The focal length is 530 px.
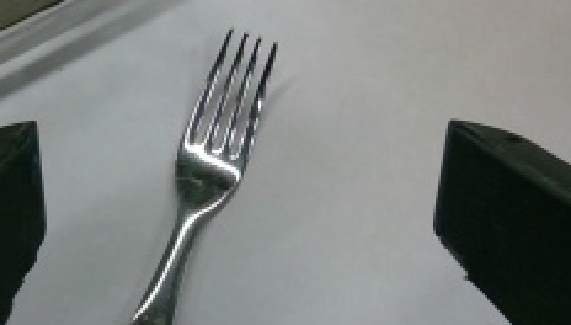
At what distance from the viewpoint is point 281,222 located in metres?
0.183

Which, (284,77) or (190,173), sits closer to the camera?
(190,173)

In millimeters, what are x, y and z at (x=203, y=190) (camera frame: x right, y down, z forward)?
(-28, 9, 178)

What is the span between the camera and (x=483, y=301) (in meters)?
0.191

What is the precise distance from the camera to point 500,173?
8.9 cm

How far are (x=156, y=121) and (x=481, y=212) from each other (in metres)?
0.121

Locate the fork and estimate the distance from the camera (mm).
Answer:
(210,176), 181 mm

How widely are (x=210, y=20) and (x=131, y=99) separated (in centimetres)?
4.7

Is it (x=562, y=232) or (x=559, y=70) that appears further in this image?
(x=559, y=70)

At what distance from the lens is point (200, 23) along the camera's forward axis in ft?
0.673

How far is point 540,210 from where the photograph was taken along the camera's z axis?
8.2 cm

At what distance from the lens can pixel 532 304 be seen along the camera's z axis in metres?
0.086

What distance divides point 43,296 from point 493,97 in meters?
0.182

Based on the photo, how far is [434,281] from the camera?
0.189 metres

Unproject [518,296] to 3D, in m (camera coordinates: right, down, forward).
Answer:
(0.034, 0.020, 0.089)

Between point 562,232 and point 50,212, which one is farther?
point 50,212

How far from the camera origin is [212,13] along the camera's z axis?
0.683 ft

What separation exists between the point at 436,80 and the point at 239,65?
7.9cm
